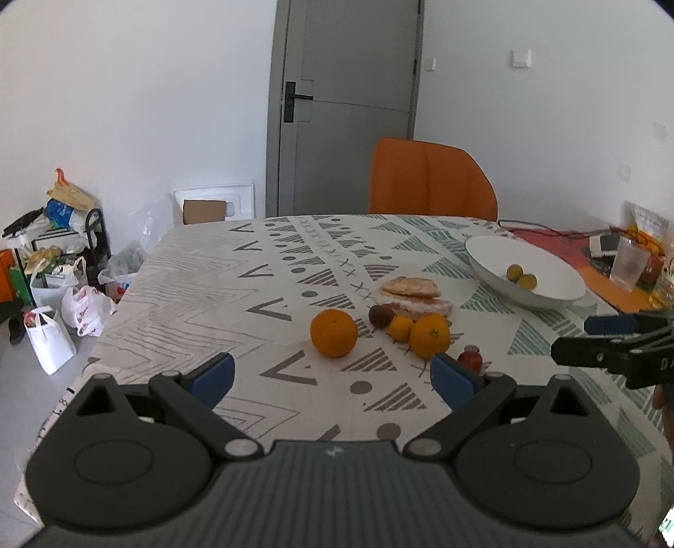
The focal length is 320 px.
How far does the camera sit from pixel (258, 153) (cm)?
157.9
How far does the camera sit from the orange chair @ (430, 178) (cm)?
92.7
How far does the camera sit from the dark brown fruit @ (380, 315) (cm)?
30.8
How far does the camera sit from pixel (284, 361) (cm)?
26.0
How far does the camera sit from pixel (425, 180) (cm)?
92.1
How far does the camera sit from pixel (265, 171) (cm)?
163.8
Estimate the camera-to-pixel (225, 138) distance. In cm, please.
148.6
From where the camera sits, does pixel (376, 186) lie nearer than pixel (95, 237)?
Yes
